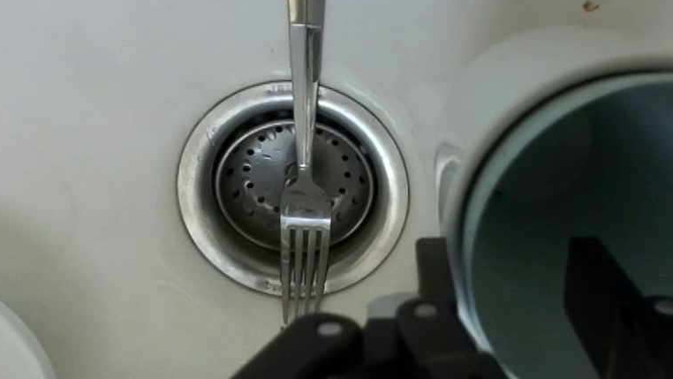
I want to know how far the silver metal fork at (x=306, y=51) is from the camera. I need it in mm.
I'd estimate 295 millimetres.
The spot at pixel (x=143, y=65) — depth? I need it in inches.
11.8 inches or so.
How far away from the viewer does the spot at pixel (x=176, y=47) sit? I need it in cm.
It's 29.7 centimetres away.
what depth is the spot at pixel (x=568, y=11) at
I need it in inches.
Roughly 11.2 inches from the viewpoint.
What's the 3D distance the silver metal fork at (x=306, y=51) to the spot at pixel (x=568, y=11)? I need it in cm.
roughly 11.9 centimetres
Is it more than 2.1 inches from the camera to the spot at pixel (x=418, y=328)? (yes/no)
Yes.
